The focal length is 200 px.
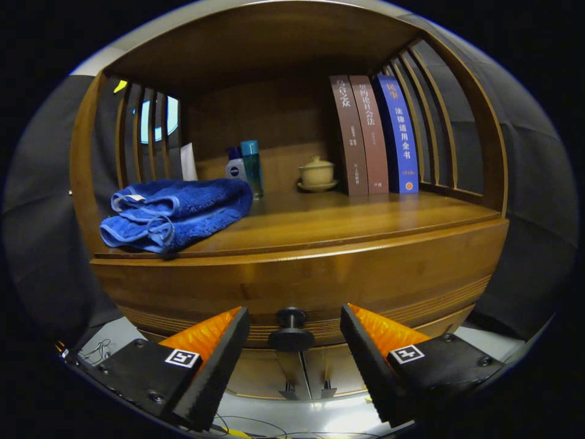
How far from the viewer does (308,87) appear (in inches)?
15.82

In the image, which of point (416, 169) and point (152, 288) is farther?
point (416, 169)

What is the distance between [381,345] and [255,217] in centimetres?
21.6

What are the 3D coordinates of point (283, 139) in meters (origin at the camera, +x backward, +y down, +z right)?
(-0.446, -0.222, -0.023)

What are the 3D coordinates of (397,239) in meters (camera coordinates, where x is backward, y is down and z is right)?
(-0.144, 0.018, 0.084)

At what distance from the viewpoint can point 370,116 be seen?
0.281 meters

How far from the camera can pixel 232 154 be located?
0.413 meters

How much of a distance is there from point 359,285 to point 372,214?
0.319 feet

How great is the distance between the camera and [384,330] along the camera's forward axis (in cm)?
8.9

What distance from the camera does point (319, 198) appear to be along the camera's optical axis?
1.094ft

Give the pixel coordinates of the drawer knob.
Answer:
[290,334]

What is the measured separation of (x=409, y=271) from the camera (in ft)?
0.459

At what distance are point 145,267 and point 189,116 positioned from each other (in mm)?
495

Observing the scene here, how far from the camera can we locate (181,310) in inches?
6.15

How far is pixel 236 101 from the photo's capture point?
41.6cm

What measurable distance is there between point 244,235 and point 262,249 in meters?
0.044

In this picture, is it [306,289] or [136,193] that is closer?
[306,289]

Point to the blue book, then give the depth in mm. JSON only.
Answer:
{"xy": [398, 134], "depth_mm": 270}

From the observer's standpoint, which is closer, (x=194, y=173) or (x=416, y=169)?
(x=416, y=169)
